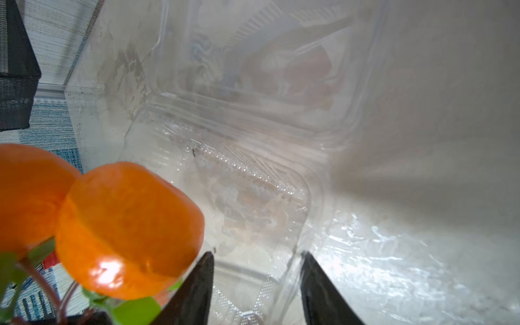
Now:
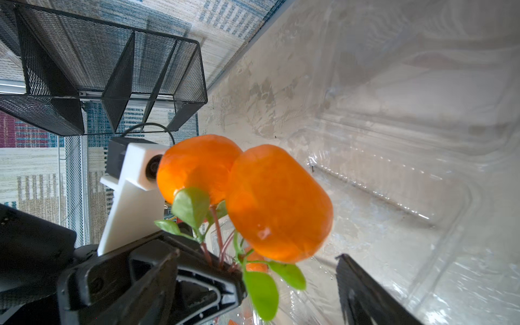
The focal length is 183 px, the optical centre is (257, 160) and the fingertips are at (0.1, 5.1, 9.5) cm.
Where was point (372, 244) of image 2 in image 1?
[259, 233]
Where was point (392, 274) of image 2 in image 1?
[277, 262]
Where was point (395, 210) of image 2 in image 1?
[274, 191]
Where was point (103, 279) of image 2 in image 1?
out of view
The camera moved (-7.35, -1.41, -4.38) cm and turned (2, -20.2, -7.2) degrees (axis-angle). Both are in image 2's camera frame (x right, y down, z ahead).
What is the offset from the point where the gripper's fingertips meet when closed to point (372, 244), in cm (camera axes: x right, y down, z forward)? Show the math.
Same point in image 1: (259, 233)
Lens distortion: small
Without the rotation = (259, 233) rotated by (-2, 20.2, 7.2) degrees = (316, 249)
Disparity in x = 316 − 372 = -56 px
Pixels from centre = 316 − 257 = 59 px
Depth = (focal length × move right − pixels from centre × move ahead) ÷ disparity = (183 × (-7.35) − 59 × (-4.38)) ÷ (-56) = (-1345.05 − (-258.42)) ÷ (-56) = -1086.63 ÷ (-56) = 19.4 cm
Right of the camera ≈ 12.3 cm
Down from the camera ≈ 8.4 cm
From the fingertips = (right, down, depth) − fingertips = (12.3, 8.4, 19.4) − (0.1, 5.1, 9.5) = (12.2, 3.3, 9.9) cm
Between the fingers? no
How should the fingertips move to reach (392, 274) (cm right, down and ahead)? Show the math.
Same point in image 1: (277, 262)
Lens distortion: small
Without the rotation = (277, 262) rotated by (-2, 20.2, 7.2) degrees = (333, 287)
Disparity in x = 333 − 392 = -59 px
Pixels from centre = 333 − 257 = 76 px
Depth = (focal length × move right − pixels from centre × move ahead) ÷ disparity = (183 × (-7.35) − 76 × (-4.38)) ÷ (-59) = (-1345.05 − (-332.88)) ÷ (-59) = -1012.17 ÷ (-59) = 17.2 cm
Right of the camera ≈ 12.8 cm
Down from the camera ≈ 10.0 cm
From the fingertips = (right, down, depth) − fingertips = (12.8, 10.0, 17.2) − (0.1, 5.1, 9.5) = (12.7, 4.9, 7.7) cm
Between the fingers? no
